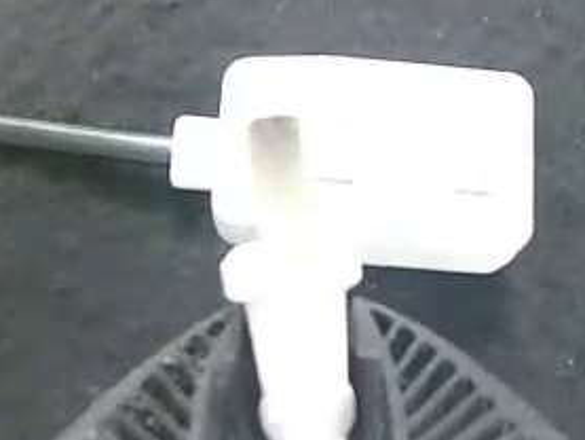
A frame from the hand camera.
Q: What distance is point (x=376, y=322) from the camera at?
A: 125 millimetres.
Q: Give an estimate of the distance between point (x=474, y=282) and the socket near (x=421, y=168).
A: 27 millimetres.
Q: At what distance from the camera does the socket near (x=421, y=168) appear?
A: 148 millimetres.
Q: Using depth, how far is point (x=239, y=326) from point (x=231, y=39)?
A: 68 millimetres.
